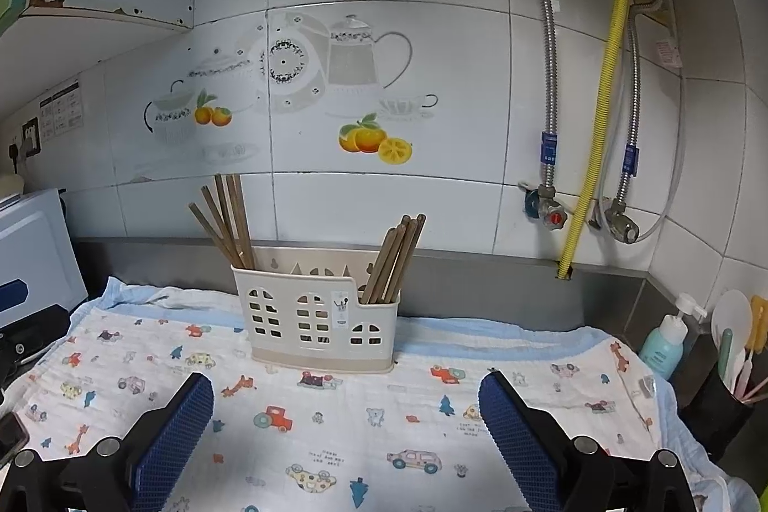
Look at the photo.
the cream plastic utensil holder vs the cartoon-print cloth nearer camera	the cartoon-print cloth
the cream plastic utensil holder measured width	18.8 centimetres
